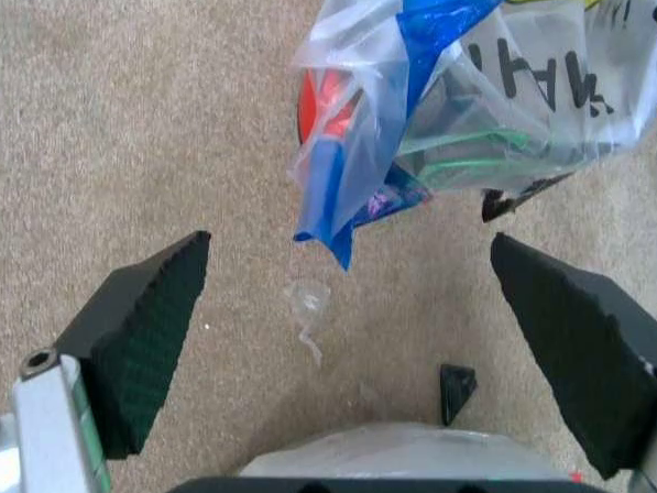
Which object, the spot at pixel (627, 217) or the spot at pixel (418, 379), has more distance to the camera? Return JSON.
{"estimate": "spot at pixel (627, 217)"}
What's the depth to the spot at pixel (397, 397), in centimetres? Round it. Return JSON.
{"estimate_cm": 44}
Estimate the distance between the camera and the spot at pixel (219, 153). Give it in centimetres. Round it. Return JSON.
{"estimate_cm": 40}
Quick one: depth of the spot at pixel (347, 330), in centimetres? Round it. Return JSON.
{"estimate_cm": 43}
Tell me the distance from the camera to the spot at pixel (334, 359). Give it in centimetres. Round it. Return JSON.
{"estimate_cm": 42}
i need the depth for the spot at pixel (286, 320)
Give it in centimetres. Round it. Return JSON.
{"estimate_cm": 41}
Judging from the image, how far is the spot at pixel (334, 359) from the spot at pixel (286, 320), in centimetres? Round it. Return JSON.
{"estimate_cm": 7}
